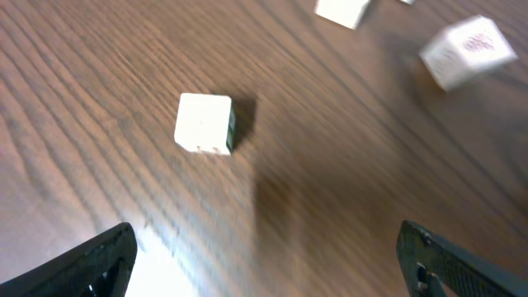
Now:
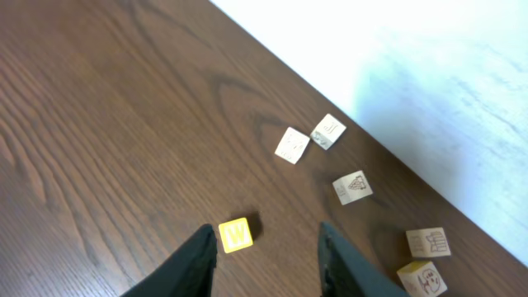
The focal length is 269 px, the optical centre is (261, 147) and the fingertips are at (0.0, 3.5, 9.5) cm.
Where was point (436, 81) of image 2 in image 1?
out of view
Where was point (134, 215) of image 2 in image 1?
[97, 120]
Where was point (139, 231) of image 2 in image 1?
[105, 143]
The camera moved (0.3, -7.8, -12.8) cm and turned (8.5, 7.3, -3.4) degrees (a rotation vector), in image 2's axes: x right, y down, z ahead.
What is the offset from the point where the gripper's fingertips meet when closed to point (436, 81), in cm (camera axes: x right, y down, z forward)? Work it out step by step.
In image 1: out of view, so can't triangulate
Estimated depth ≈ 25.3 cm
Right of the camera ≈ 16.6 cm
Down from the camera ≈ -6.3 cm
From the fingertips = (right, down, depth) - fingertips = (16.6, -6.3, 25.3) - (0.0, 3.5, 9.5) = (16.6, -9.8, 15.8) cm
Between the fingers? no
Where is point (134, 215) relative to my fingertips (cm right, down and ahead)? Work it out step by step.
In image 1: (97, 120)
Lens distortion: small
With the camera's turn undone = (97, 120) rotated by (-8.5, -7.3, 3.4) degrees = (48, 148)
Parallax in x = 48 - 134 = -86 px
Pixels from centre = 48 - 261 = -213 px
Depth = (focal length × move right - pixels from centre × move ahead) / parallax = (269 × 0.3 - (-213) × (-12.8)) / (-86) = (80.7 - 2726.4) / (-86) = -2645.7 / (-86) = 30.8 cm
Right of the camera = (x - centre x) × depth / focal length = (134 - 261) × 30.8 / 269 = -14.5 cm
Down from the camera = (y - centre y) × depth / focal length = (215 - 147) × 30.8 / 269 = 7.8 cm
From the fingertips = (right, down, depth) - fingertips = (-14.5, 7.8, 30.8) - (0.0, 3.5, 9.5) = (-14.5, 4.3, 21.3) cm
Between the fingers? no
